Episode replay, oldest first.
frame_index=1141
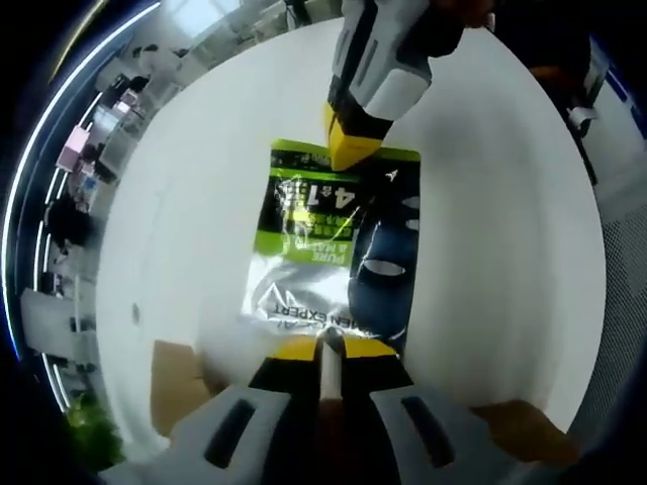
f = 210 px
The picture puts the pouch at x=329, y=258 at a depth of 14.7 centimeters.
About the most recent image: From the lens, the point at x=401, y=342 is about 11.9 centimeters away.
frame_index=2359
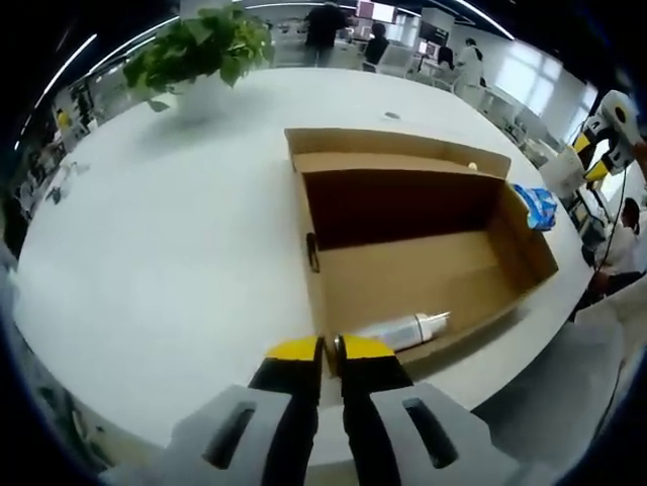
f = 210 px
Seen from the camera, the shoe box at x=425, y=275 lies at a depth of 22.9 centimeters.
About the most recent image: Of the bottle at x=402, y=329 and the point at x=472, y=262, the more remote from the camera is the point at x=472, y=262.
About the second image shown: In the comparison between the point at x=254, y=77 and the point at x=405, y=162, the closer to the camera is the point at x=405, y=162.
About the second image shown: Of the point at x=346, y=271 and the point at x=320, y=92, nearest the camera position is the point at x=346, y=271.
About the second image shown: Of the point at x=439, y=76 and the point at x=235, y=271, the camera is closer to the point at x=235, y=271.
